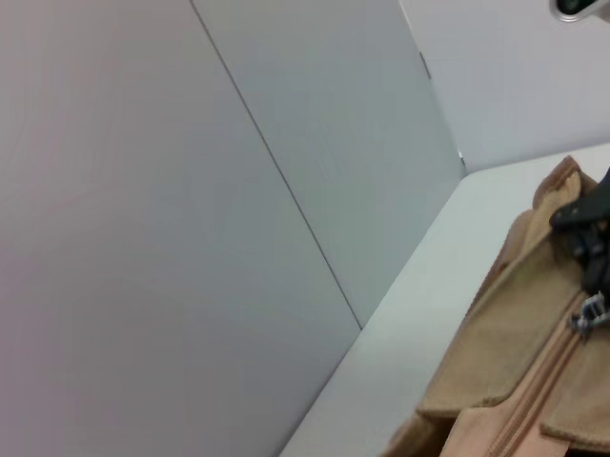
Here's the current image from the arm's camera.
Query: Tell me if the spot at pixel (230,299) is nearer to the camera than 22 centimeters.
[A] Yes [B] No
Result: [B] No
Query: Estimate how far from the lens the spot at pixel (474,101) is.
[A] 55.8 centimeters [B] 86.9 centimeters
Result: [B] 86.9 centimeters
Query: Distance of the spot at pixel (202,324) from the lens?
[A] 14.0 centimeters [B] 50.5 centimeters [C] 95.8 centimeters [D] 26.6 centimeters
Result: [B] 50.5 centimeters
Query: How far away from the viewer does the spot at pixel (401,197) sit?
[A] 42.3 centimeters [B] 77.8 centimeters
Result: [B] 77.8 centimeters
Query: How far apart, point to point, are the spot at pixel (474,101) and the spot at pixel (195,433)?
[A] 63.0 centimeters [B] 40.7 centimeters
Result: [A] 63.0 centimeters
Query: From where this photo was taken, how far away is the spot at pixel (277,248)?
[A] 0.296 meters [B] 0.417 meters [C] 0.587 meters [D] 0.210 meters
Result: [C] 0.587 meters
